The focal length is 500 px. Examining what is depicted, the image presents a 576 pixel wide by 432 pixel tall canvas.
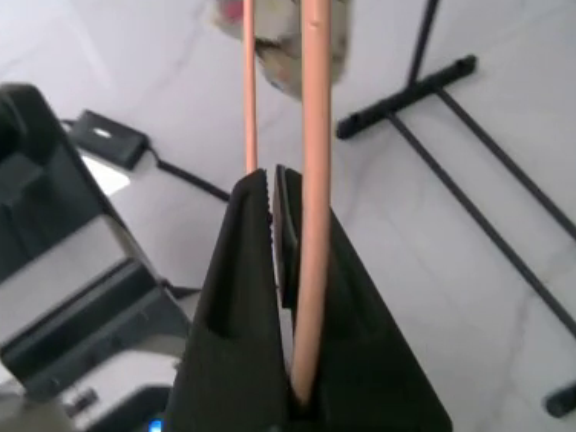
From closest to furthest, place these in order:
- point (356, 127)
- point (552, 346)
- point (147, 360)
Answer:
point (147, 360)
point (552, 346)
point (356, 127)

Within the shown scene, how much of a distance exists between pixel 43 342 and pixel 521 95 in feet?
4.086

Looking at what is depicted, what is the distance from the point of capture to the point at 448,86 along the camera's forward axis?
4.301ft

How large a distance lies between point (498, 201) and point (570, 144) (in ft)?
0.766

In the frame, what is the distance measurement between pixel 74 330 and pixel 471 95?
45.60 inches

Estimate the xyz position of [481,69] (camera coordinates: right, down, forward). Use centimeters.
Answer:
(49.4, -37.9, 132.6)

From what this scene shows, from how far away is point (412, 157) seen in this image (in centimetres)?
122.9

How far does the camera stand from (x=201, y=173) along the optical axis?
1227 mm

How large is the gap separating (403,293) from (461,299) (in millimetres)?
117

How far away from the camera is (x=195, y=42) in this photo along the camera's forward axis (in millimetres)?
1400

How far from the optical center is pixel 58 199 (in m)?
0.458

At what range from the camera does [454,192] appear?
1176 millimetres

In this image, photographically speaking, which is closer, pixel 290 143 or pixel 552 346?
pixel 552 346

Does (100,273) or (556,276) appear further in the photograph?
(556,276)

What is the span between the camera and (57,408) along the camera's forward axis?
384 mm

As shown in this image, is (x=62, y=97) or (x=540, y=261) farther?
(x=62, y=97)

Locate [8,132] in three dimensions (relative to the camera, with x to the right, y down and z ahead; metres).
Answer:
(-0.277, -0.083, 0.460)

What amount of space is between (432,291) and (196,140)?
0.669m

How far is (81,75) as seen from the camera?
138.4 centimetres

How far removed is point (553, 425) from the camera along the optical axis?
98.0 centimetres

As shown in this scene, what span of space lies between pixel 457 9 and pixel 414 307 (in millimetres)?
854

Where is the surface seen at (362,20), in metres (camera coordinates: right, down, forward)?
(0.205, -0.550, 1.405)

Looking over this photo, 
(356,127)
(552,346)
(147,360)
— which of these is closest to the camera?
(147,360)
